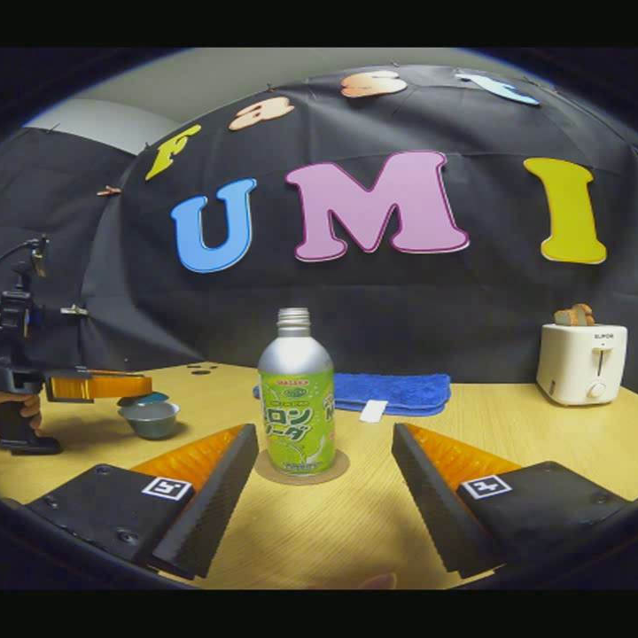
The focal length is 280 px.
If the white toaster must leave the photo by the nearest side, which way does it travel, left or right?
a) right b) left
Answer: a
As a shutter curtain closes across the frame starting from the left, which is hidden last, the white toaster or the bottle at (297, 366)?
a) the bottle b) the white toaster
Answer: b
